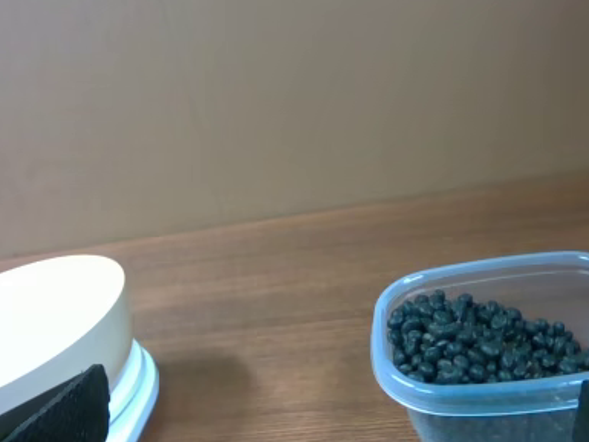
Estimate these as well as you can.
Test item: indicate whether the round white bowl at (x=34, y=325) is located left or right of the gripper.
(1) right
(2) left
(2)
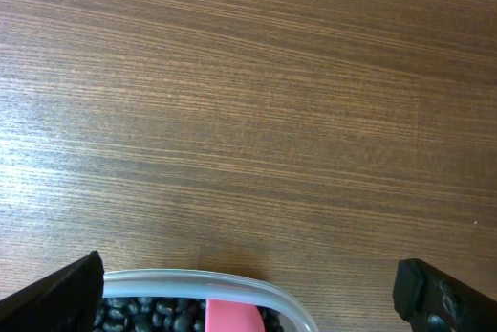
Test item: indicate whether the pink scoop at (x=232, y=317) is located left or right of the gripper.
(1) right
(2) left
(2)
